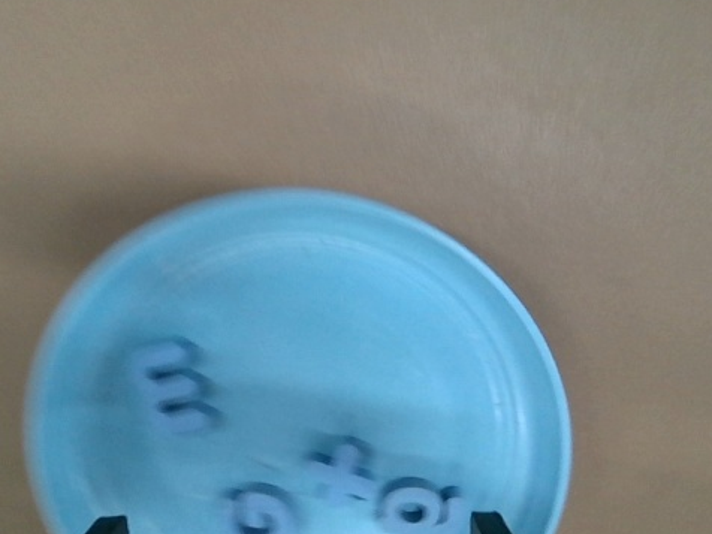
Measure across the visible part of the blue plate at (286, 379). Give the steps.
Real size ≈ 19.4 cm
Edges: (27, 430), (569, 430)
Apparent size = 569 − 27 = 542 px
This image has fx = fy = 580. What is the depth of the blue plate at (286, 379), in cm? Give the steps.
Depth = focal length × real size ÷ apparent size = 580 × 19.4 ÷ 542 = 20.8 cm
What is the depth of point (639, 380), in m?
0.22
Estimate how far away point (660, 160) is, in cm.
20.2
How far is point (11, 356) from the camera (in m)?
0.23
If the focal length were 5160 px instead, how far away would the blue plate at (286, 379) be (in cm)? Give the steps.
Depth = focal length × real size ÷ apparent size = 5160 × 19.4 ÷ 542 = 184.7 cm
